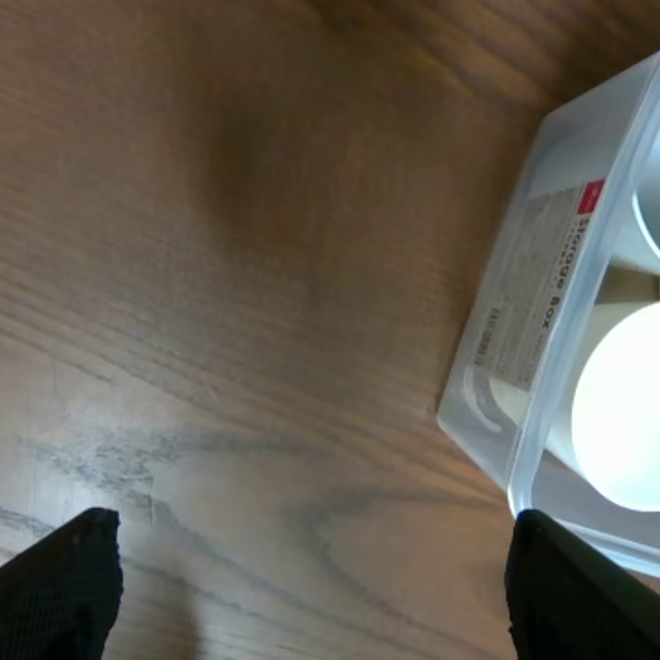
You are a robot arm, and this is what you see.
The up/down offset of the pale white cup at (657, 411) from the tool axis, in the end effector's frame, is 5 centimetres down.
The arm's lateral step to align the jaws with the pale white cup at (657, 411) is 13 centimetres to the right.
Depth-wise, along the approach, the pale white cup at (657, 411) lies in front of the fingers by 11 centimetres.
